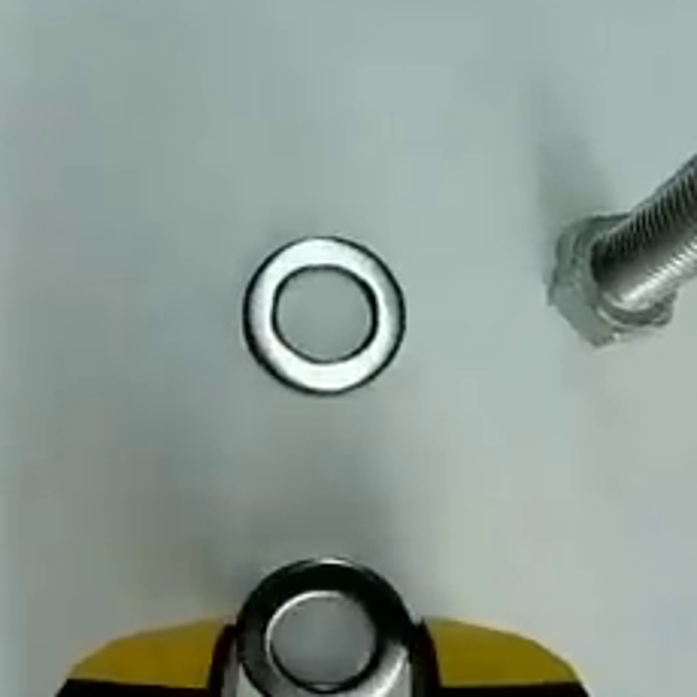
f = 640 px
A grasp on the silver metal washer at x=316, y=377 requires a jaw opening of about 3 cm.
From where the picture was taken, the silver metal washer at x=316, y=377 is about 14 cm away.
